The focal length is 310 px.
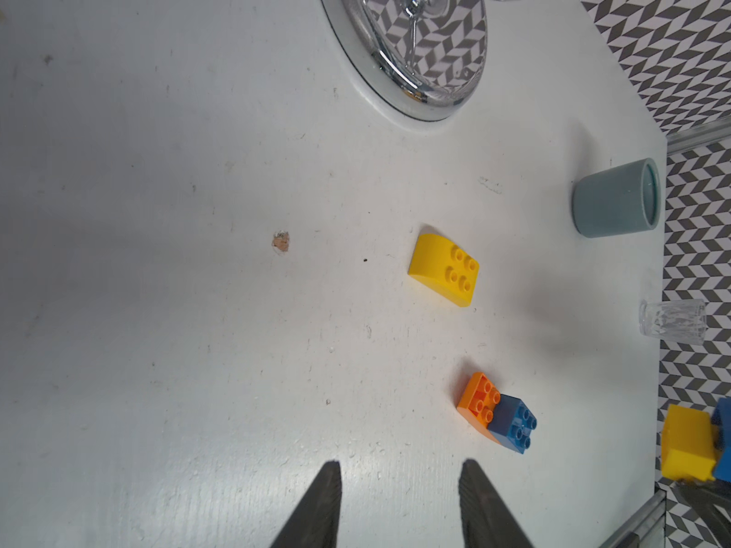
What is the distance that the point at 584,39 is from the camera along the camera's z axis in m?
0.439

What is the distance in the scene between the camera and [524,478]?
307 mm

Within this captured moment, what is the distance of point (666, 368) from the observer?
24.68 inches

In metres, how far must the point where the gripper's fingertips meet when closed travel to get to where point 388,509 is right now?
0.159

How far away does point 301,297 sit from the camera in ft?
0.613

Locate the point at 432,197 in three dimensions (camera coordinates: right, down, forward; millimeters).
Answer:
(56, -58, 253)

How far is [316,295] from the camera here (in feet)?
0.630

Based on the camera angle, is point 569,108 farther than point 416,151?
Yes

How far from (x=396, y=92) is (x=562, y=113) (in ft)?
0.944

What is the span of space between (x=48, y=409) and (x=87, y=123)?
110mm

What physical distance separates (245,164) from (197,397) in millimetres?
116

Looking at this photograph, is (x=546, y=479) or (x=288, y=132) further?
(x=546, y=479)

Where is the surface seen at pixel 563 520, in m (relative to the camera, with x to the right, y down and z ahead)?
(0.244, 0.285, 0.350)

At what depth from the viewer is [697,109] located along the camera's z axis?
0.588 m

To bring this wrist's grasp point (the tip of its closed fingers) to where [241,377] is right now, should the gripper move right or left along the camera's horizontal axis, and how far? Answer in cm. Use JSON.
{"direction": "left", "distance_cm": 7.1}

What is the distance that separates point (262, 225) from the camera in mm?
177

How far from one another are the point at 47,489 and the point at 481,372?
259 mm

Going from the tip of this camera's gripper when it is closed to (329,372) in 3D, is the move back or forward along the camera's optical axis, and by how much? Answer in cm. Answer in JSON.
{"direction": "forward", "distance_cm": 10.1}

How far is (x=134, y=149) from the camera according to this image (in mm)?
148

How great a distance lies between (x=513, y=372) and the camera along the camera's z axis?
0.997ft

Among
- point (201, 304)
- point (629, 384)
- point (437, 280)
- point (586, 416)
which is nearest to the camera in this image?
point (201, 304)

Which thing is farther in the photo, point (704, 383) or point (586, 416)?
point (704, 383)

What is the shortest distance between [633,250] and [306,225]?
603mm

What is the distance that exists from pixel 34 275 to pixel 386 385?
0.610 feet

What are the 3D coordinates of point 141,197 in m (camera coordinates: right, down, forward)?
(-0.101, -0.032, 0.148)

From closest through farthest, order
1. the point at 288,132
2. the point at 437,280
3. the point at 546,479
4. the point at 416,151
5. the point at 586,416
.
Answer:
the point at 288,132, the point at 437,280, the point at 416,151, the point at 546,479, the point at 586,416

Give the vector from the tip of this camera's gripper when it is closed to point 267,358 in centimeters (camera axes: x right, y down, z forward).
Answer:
(-6.0, -1.0, 8.1)
